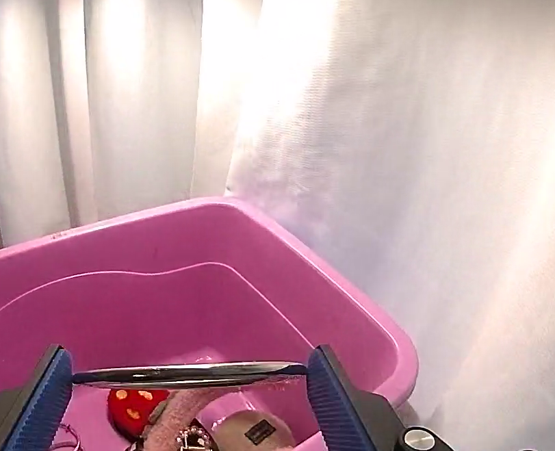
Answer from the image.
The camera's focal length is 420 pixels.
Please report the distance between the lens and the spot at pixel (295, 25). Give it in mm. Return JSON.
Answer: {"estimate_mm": 272}
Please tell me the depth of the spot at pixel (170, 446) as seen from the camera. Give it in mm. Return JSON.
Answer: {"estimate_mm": 315}
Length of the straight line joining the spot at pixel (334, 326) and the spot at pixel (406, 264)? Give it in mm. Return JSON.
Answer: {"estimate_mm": 76}
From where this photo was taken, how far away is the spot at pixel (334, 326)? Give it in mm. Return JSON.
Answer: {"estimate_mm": 305}
